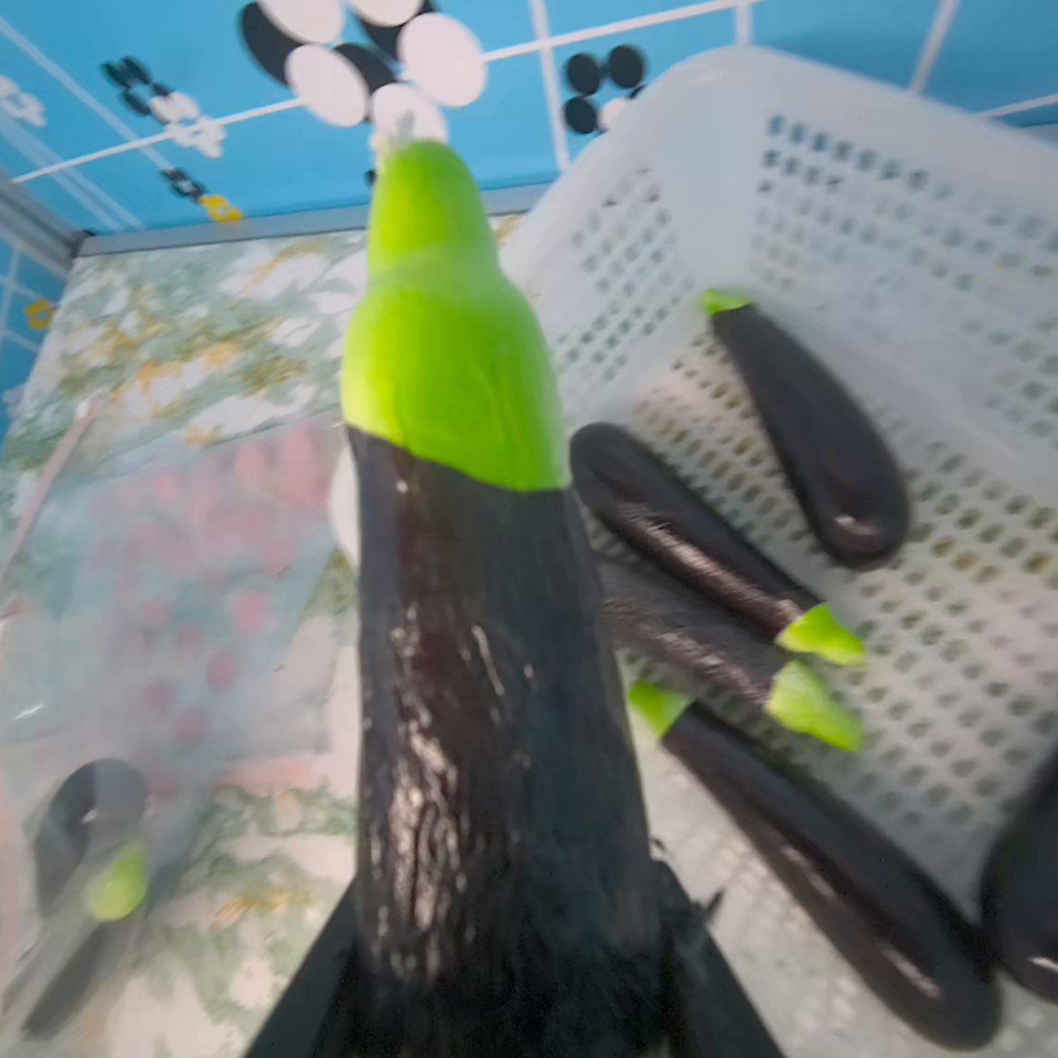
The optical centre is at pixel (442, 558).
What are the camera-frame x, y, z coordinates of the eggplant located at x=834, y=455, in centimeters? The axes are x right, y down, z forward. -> (14.5, -3.6, 26.2)
